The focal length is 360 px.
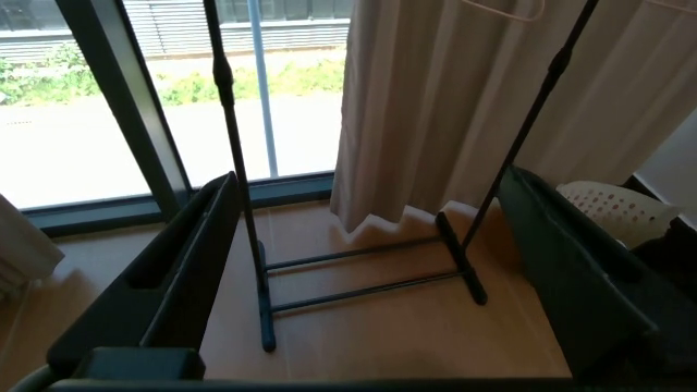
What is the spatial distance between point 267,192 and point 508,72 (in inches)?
38.62

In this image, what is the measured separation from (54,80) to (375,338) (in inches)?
48.84

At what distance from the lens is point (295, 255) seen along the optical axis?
1350 mm

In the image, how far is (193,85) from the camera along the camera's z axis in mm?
1131

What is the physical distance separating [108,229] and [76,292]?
257 mm

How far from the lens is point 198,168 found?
54.38 inches

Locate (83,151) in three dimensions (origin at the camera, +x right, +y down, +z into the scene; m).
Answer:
(-0.897, -0.159, 1.201)

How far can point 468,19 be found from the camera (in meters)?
0.909

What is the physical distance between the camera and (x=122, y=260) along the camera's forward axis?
1288mm

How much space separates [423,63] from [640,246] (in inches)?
36.89

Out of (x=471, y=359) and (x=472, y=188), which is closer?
(x=471, y=359)

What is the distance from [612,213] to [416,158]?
2.507 feet

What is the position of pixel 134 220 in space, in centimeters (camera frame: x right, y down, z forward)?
(-81.5, 8.6, 136.0)

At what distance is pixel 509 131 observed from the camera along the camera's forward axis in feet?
4.059

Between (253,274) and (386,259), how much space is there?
0.499m

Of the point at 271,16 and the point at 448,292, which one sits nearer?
the point at 271,16

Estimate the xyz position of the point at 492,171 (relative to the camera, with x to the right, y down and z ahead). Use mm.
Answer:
(573, -104, 1377)

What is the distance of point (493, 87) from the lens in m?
1.044

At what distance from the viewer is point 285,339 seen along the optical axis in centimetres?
114.2

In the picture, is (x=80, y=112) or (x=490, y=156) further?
(x=490, y=156)

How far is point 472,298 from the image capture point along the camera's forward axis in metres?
1.279
